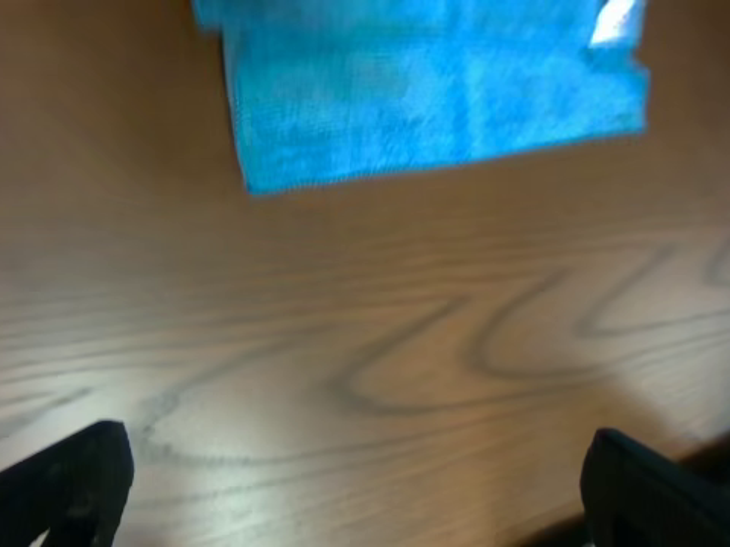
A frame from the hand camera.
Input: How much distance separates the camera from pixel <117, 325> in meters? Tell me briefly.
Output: Somewhere near 0.243 m.
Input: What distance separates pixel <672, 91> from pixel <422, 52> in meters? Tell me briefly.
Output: 0.211 m or so.
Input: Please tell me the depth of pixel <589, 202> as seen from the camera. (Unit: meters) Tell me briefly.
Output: Maybe 0.349 m.
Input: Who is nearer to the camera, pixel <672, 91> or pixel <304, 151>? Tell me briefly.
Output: Pixel <304, 151>, it seems.
